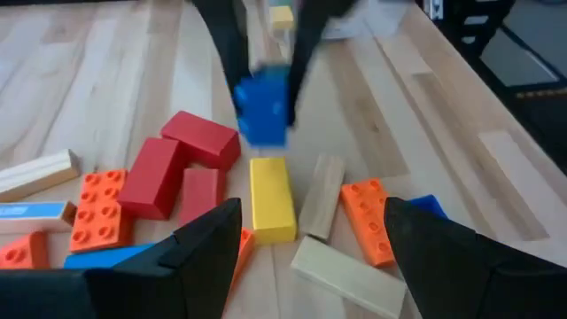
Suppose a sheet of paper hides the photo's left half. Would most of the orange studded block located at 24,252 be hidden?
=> yes
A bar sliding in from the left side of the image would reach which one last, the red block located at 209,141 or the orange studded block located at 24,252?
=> the red block
